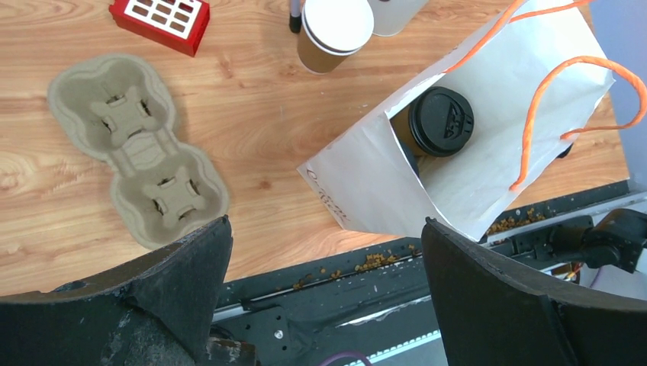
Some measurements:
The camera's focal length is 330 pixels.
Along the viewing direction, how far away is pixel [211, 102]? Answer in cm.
~44.0cm
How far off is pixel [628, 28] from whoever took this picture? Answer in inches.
~27.2in
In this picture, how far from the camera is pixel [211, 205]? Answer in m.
~0.377m
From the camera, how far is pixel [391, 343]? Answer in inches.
~19.0in
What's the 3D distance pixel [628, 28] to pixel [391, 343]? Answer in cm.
~81.0cm
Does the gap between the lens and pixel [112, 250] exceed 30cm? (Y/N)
Y
